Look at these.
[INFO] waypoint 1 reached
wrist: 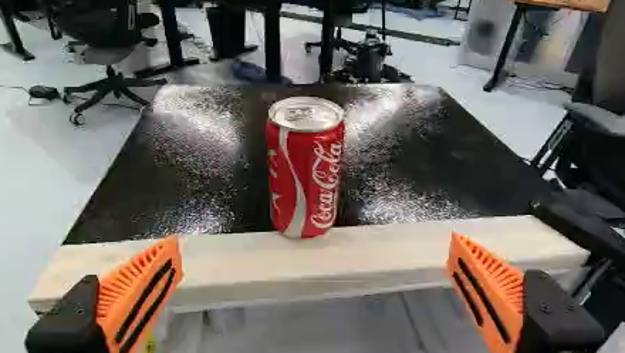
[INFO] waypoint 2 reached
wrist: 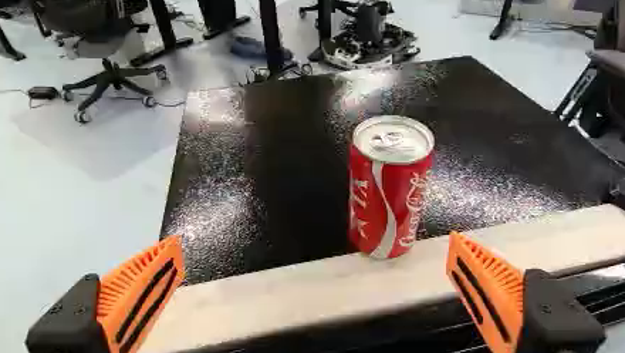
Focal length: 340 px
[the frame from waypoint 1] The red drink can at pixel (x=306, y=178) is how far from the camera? 24.6cm from the camera.
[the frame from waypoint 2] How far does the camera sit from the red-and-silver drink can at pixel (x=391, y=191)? The camera is 22.7cm from the red-and-silver drink can at pixel (x=391, y=191).
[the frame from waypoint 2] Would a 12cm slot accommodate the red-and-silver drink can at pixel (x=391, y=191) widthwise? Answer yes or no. Yes
